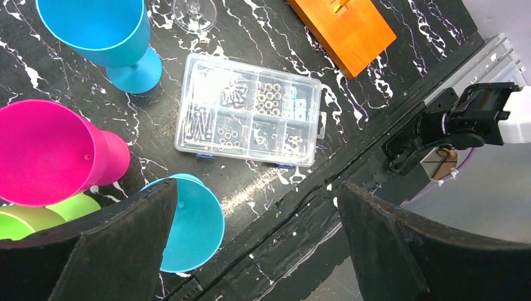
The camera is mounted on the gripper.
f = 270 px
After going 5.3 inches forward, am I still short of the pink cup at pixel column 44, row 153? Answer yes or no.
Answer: No.
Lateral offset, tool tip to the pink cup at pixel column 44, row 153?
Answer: Left by 8.5 inches.
